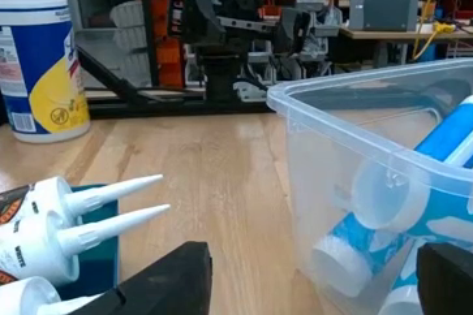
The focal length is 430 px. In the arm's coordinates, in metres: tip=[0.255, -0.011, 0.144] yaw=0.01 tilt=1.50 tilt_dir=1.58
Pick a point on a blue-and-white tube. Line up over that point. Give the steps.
Blue-and-white tube: pixel (358, 246)
Where the gripper would land: below the picture
Gap right in the picture ~ 0.042 m
Gap up in the picture ~ 0.139 m
Picture right, in the arm's axes = (cos(yaw), sin(yaw)) = (cos(0.01), sin(0.01)) = (1.000, 0.010)
Picture up, in the arm's axes = (-sin(yaw), cos(yaw)) = (-0.010, 1.000)
Move = gap right * picture right + gap up * picture up = 0.042 * (1.000, 0.010) + 0.139 * (-0.010, 1.000) = (0.041, 0.139) m
Goal = tip + move = (0.255, -0.011) + (0.041, 0.139) = (0.296, 0.128) m
Distance to move = sqrt(0.041**2 + 0.139**2) = 0.145 m
Already lined up (within 0.02 m)? 0.145 >= 0.02, so no
